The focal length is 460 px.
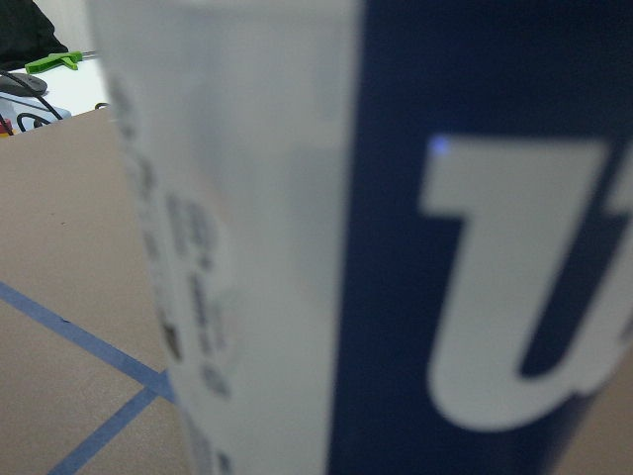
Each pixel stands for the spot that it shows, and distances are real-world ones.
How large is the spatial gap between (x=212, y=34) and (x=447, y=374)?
95 millimetres

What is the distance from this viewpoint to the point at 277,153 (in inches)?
4.68

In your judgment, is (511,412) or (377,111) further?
(511,412)

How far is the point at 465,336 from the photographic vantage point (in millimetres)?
109

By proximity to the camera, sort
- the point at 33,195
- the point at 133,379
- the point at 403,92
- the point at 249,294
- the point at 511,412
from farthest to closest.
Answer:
the point at 33,195
the point at 133,379
the point at 249,294
the point at 511,412
the point at 403,92

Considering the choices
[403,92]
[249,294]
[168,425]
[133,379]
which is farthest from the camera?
[133,379]

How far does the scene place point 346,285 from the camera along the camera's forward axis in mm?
109

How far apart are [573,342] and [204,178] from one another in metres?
0.105

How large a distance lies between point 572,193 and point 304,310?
0.068m

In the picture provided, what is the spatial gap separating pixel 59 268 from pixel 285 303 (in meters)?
0.267

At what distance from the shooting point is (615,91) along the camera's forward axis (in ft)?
0.240

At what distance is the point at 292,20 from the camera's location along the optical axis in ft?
0.267

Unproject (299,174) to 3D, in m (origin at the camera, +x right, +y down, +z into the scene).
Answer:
(-0.004, -0.016, 0.115)

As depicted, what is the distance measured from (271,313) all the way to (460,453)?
5.8 cm

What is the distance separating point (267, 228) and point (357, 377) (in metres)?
0.044

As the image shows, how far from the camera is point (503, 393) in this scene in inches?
3.83

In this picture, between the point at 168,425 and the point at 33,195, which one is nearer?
the point at 168,425

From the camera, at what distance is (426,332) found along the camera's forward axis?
4.25 inches

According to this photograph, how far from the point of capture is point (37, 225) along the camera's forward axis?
37.0 centimetres

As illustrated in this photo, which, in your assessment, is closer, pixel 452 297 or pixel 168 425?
pixel 452 297

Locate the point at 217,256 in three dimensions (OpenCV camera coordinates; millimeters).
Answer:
(-30, 5, 138)

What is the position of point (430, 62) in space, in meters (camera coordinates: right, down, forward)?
(0.018, -0.028, 0.073)

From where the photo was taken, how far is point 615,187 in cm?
7.9
